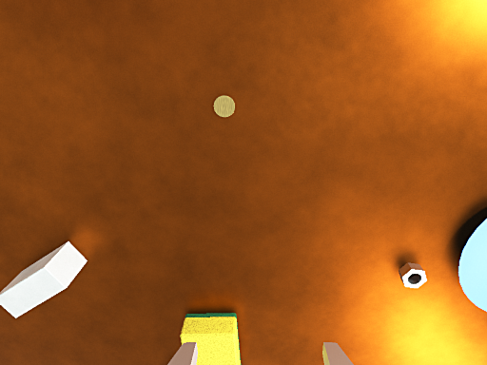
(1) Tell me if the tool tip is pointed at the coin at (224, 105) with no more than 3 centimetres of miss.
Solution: Nope
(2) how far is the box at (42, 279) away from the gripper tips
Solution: 35.2 centimetres
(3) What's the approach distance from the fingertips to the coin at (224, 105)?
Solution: 26.5 centimetres
